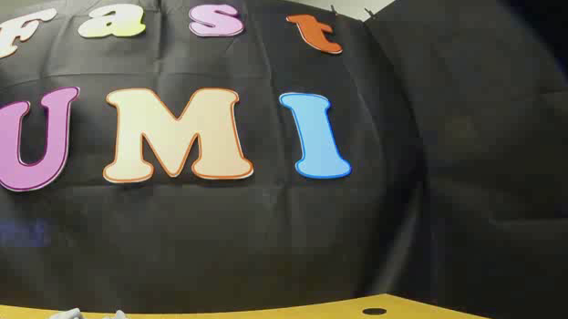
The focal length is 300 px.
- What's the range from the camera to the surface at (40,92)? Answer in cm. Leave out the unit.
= 61.7
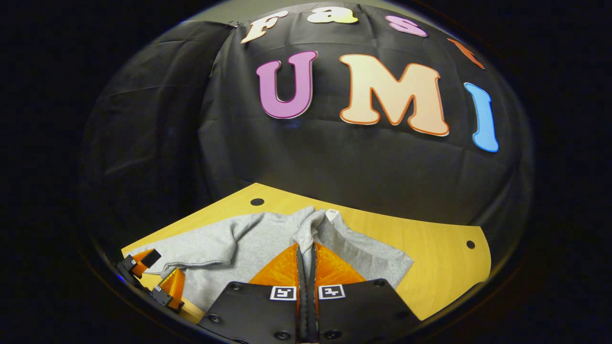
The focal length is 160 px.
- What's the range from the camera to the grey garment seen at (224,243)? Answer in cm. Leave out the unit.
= 32.7
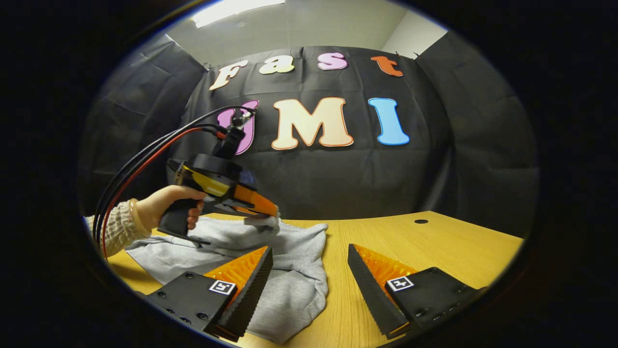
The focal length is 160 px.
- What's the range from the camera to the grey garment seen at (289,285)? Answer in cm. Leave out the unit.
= 17.6
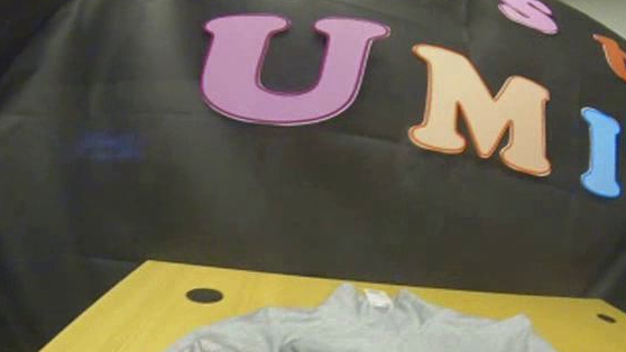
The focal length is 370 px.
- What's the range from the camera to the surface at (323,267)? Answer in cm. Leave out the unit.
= 70.2
